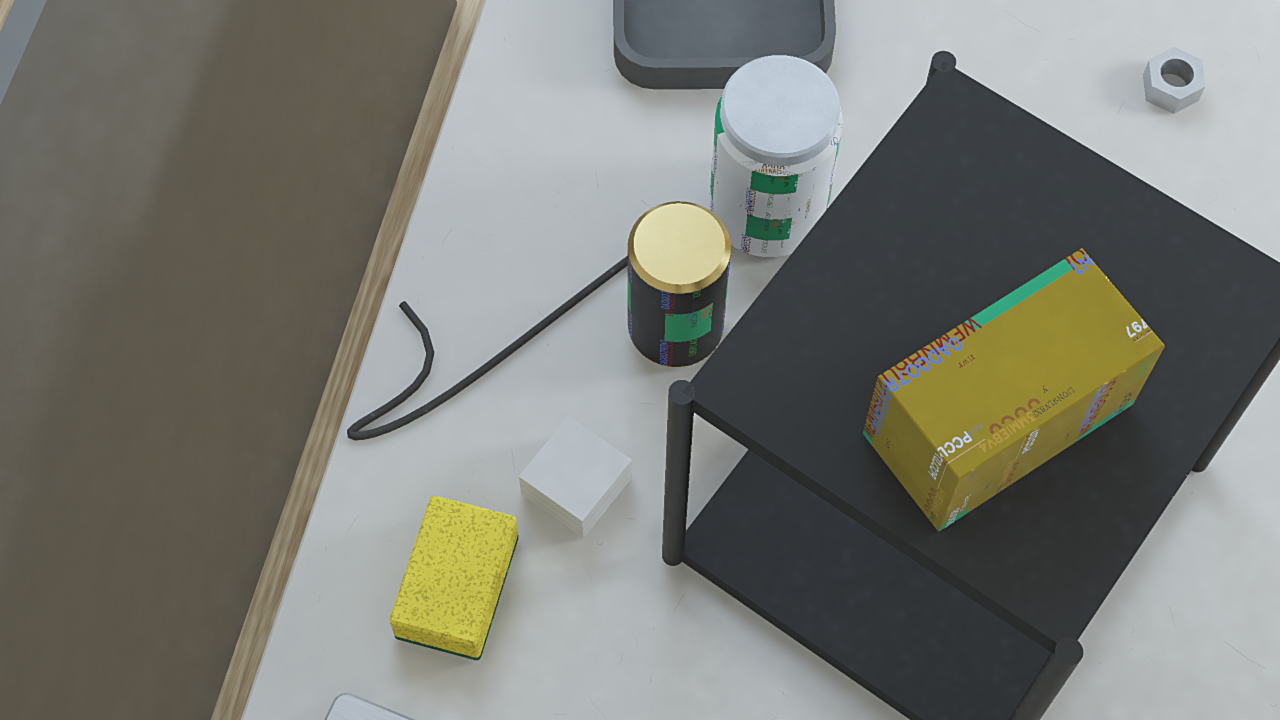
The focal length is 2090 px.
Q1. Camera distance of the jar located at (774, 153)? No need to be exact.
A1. 1.3 meters

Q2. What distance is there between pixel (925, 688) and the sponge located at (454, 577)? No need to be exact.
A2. 0.3 meters

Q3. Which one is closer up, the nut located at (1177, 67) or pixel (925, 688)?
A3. Pixel (925, 688)

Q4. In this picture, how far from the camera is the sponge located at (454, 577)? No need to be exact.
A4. 1.3 meters

